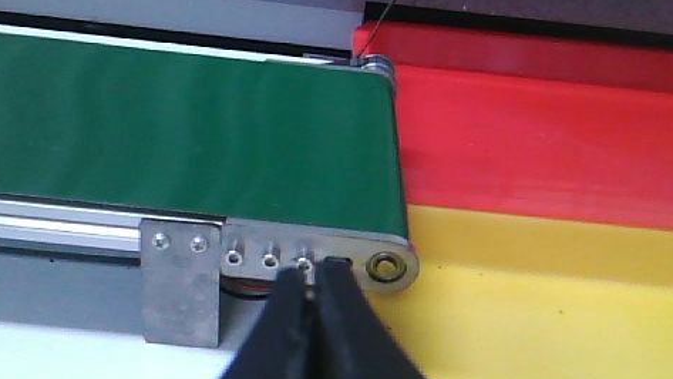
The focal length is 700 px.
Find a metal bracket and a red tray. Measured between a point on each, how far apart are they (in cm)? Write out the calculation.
Metal bracket: at (179, 251), depth ≈ 29.1 cm
Red tray: at (521, 124), depth ≈ 51.8 cm
Difference across the image ≈ 21.8 cm
Depth difference = 51.8 - 29.1 = 22.7 cm
Straight-line distance = √(difference across the image² + depth difference²) = √(21.8² + 22.7²) = 31.5 cm
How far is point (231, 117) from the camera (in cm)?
35.8
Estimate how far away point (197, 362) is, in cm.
31.2
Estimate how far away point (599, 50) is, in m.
0.571
